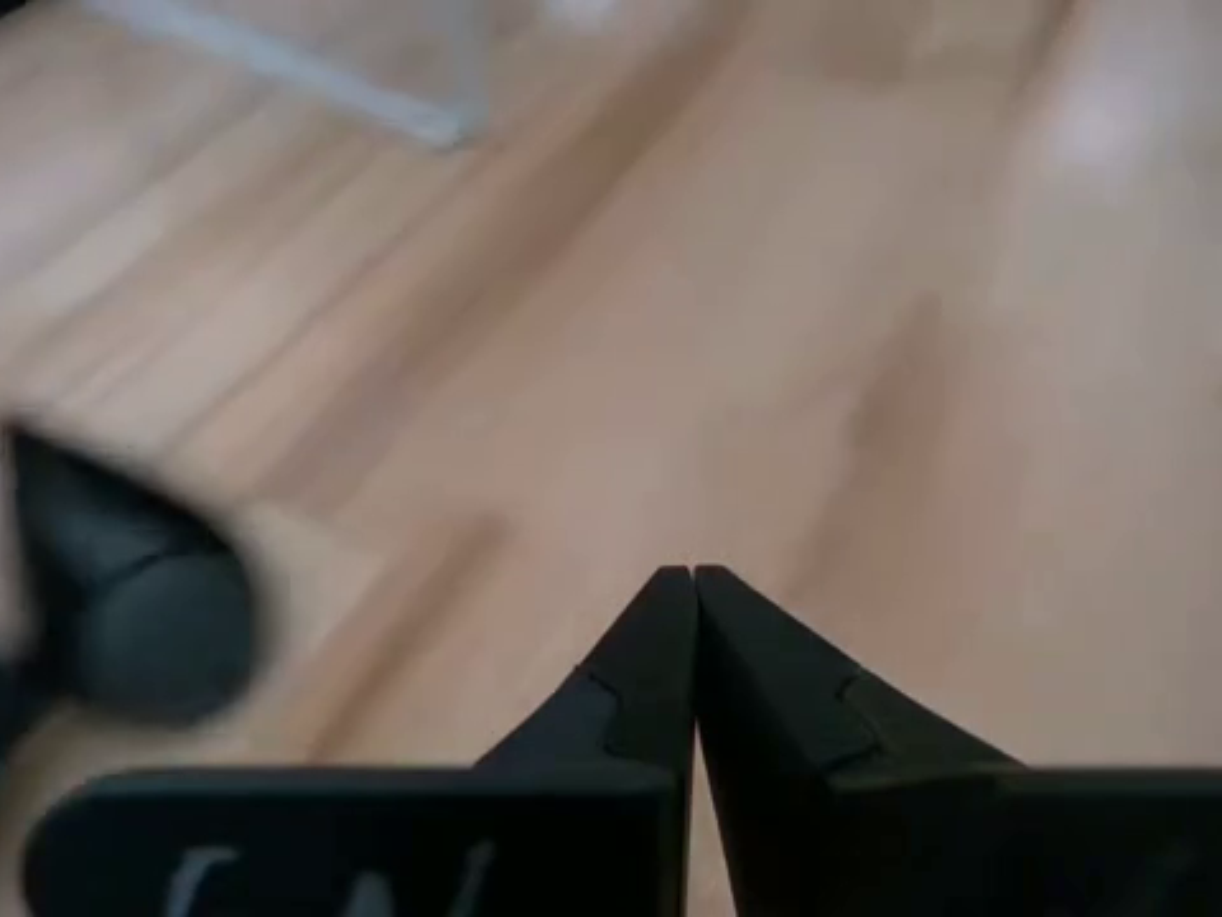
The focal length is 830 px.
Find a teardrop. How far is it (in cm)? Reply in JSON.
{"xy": [120, 587], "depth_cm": 19.4}
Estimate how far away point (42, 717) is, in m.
0.182
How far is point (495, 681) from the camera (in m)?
0.195
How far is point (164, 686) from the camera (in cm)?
18.6
